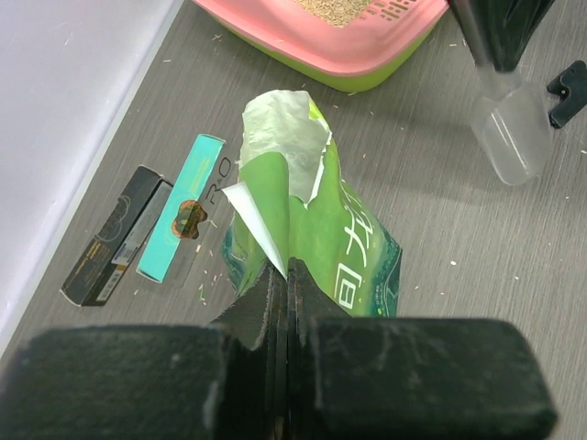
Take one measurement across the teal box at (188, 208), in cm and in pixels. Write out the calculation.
Real span ≈ 18.8 cm
Edges: (154, 281), (221, 139)
Span in the image = √((221 - 154)² + (281 - 139)²) = 157 px
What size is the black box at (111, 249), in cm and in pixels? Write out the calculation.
Real span ≈ 18.6 cm
Edges: (77, 305), (159, 175)
Span in the image = √((159 - 77)² + (305 - 175)²) = 154 px
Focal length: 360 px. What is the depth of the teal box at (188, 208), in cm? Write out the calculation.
Depth = focal length · real span / span in the image = 360 · 18.8 / 157 = 43.1 cm
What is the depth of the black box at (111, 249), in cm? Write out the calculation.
Depth = focal length · real span / span in the image = 360 · 18.6 / 154 = 43.5 cm
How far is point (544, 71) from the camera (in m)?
0.419
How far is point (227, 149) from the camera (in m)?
0.459
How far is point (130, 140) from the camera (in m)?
0.542
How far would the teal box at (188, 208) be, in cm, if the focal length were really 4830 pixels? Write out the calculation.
Depth = focal length · real span / span in the image = 4830 · 18.8 / 157 = 578.4 cm
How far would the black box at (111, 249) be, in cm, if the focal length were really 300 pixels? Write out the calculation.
Depth = focal length · real span / span in the image = 300 · 18.6 / 154 = 36.2 cm
